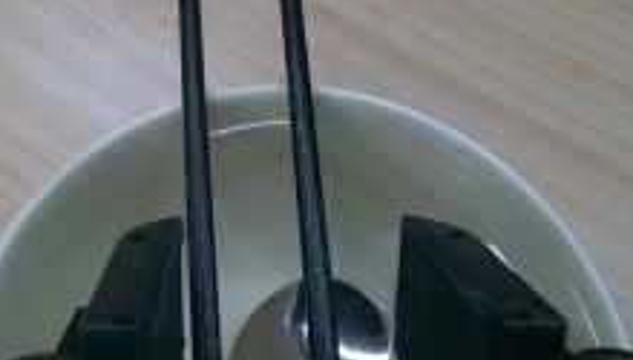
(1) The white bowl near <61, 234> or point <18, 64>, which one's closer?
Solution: The white bowl near <61, 234>.
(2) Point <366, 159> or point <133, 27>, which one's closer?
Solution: Point <366, 159>.
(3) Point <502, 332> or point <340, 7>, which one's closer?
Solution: Point <502, 332>.
